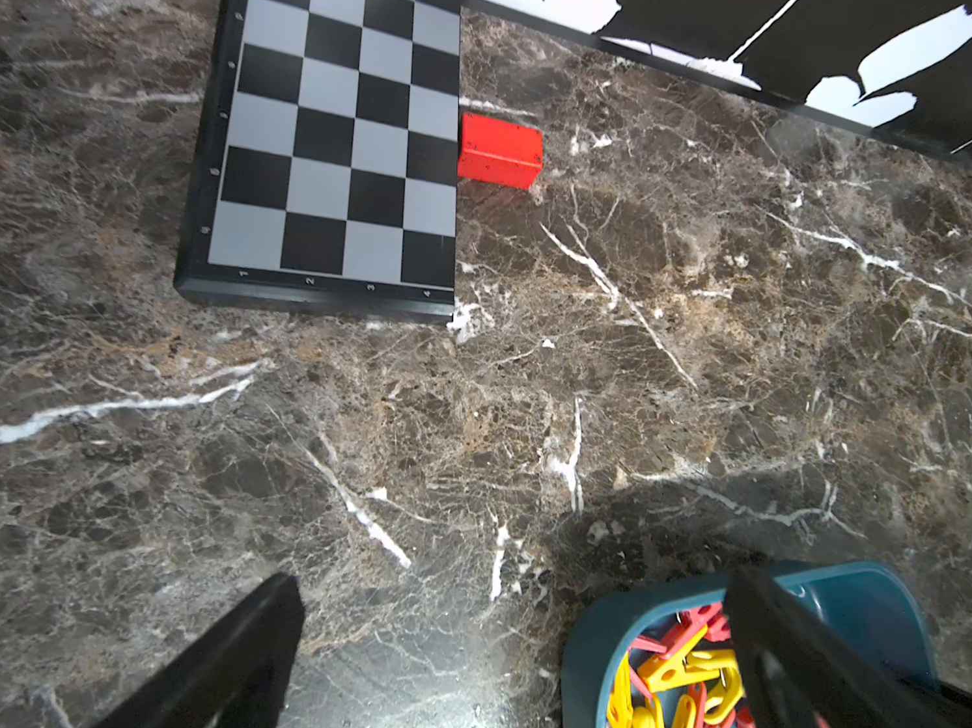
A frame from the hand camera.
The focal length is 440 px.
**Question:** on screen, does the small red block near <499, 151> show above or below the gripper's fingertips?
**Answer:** above

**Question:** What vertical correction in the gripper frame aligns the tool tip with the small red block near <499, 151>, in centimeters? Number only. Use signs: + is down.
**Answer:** -6.2

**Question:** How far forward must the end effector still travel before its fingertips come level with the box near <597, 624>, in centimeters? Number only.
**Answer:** 9.0

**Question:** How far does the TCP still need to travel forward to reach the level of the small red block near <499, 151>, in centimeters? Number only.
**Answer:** 25.7

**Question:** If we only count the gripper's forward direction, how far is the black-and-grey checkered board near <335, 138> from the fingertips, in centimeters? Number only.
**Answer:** 22.0

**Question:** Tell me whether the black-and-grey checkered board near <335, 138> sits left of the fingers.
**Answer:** yep

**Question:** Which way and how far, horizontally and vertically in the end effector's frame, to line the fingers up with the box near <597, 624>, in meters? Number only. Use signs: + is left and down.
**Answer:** -0.050, 0.156

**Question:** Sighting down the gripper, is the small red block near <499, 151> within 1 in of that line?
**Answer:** nope

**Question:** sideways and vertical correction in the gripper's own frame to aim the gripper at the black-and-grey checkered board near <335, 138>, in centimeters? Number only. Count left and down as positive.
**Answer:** 10.2, -7.1

